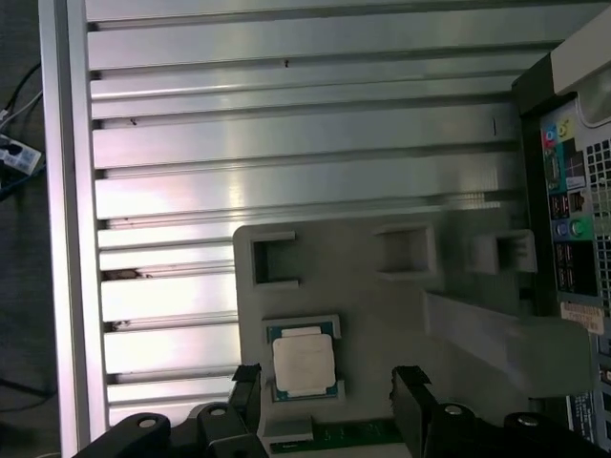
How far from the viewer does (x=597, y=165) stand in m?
0.236

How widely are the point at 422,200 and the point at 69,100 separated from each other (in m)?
0.293

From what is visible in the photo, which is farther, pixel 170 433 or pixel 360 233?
pixel 360 233

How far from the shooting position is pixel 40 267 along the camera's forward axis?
3.585 feet

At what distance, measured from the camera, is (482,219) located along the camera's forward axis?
29.4cm

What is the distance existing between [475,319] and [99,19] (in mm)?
350

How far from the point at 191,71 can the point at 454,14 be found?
0.219 m

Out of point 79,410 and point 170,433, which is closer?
point 170,433

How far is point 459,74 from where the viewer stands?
0.304m

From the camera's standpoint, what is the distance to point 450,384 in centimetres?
28.8

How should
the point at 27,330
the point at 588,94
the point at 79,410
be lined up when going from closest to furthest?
1. the point at 588,94
2. the point at 79,410
3. the point at 27,330

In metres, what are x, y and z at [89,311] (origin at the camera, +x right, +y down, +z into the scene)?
(-0.166, 0.060, 0.288)

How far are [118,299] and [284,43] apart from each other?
0.240m

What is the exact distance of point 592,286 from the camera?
0.246 m

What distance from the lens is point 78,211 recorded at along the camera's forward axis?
0.291 meters

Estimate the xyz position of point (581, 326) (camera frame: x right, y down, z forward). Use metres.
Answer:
(0.113, 0.038, 0.153)

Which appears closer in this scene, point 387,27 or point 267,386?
point 267,386

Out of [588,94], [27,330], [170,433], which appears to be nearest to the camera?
[170,433]

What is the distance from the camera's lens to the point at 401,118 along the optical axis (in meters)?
0.301

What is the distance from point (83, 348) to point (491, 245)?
0.311 m

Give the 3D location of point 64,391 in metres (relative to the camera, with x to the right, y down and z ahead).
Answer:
(-0.183, 0.120, 0.284)

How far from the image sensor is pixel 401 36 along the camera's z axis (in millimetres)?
304

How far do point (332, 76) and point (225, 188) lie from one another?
0.406 feet
